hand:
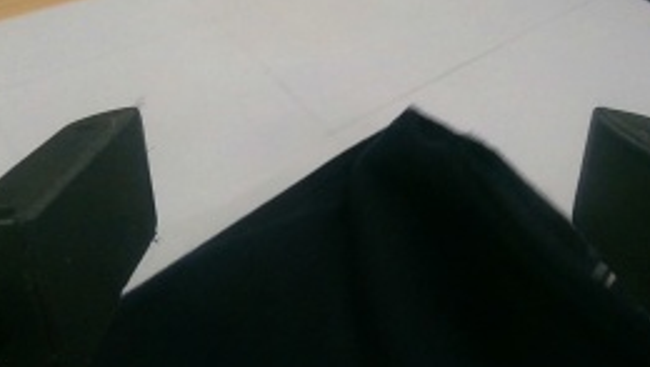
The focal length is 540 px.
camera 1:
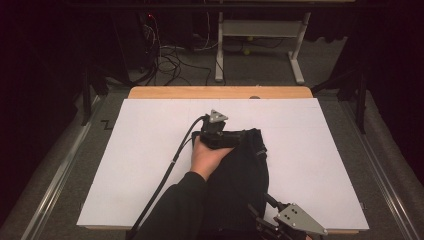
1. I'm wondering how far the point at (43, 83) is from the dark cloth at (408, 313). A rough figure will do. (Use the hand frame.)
Around 19 cm, point to point.
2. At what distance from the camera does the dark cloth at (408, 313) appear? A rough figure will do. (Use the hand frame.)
It's 19 cm away.
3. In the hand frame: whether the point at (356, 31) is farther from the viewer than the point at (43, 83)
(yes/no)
yes
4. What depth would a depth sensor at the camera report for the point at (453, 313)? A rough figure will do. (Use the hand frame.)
Somewhere near 20 cm.
